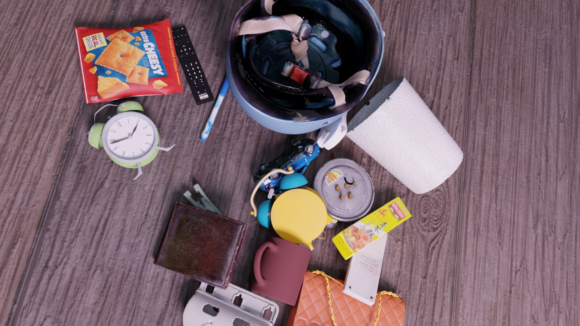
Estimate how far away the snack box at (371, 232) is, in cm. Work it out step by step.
Edges: (337, 249), (404, 204)
True size ≈ 13.1 cm
Apparent size = √((404 - 337)² + (249 - 204)²) = 81 px
Focal length ≈ 420 px
Depth = focal length × true size / apparent size = 420 × 13.1 / 81 = 67.9 cm
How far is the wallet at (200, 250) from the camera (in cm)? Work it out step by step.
Edges: (164, 233), (237, 258)
True size ≈ 11.2 cm
Apparent size = √((237 - 164)² + (258 - 233)²) = 77 px
Depth = focal length × true size / apparent size = 420 × 11.2 / 77 = 61.1 cm
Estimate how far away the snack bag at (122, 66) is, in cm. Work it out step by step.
Edges: (80, 69), (177, 57)
True size ≈ 15.5 cm
Apparent size = √((177 - 80)² + (69 - 57)²) = 98 px
Depth = focal length × true size / apparent size = 420 × 15.5 / 98 = 66.4 cm
